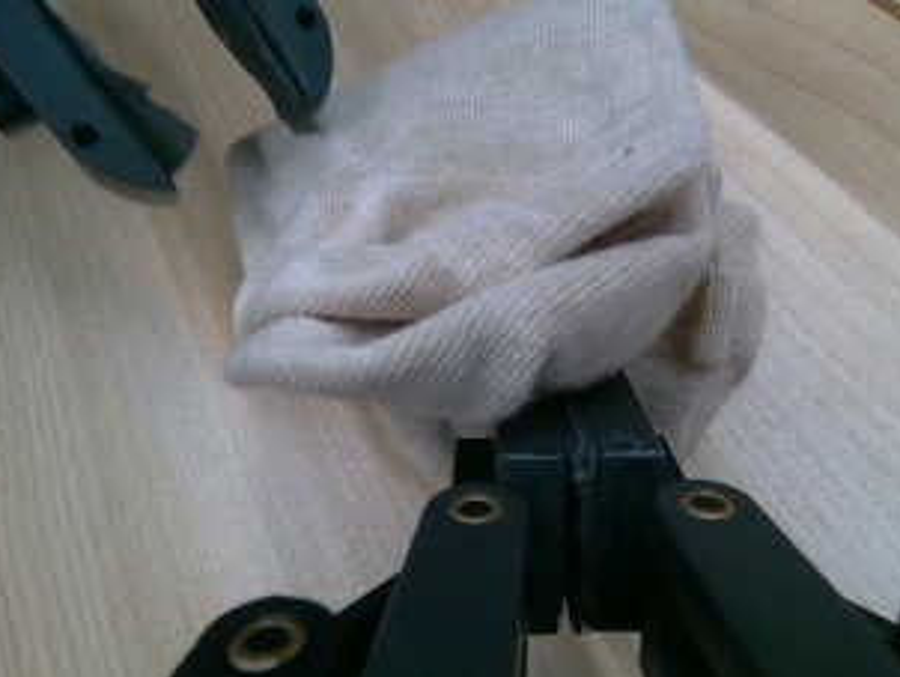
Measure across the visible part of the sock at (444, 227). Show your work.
Real size: about 9.5 cm
Edge pixels: (238, 230), (756, 224)
Size in pixels = sqrt((756 - 238)^2 + (230 - 224)^2) = 518 px
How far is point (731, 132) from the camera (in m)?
0.140
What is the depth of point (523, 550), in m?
0.057
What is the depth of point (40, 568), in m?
0.121
